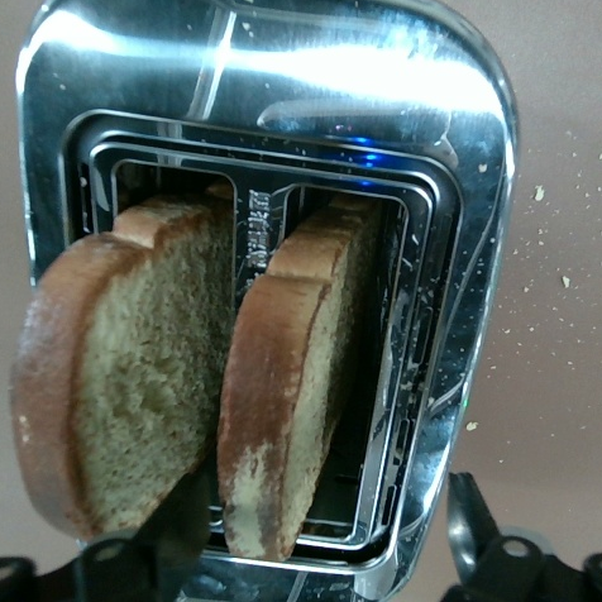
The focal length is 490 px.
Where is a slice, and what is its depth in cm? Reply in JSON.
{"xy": [292, 367], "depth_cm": 11.9}
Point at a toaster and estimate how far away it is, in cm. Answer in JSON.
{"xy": [295, 99], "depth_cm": 13.3}
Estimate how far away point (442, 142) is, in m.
0.137
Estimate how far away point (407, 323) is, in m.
0.161
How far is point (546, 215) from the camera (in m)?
0.326
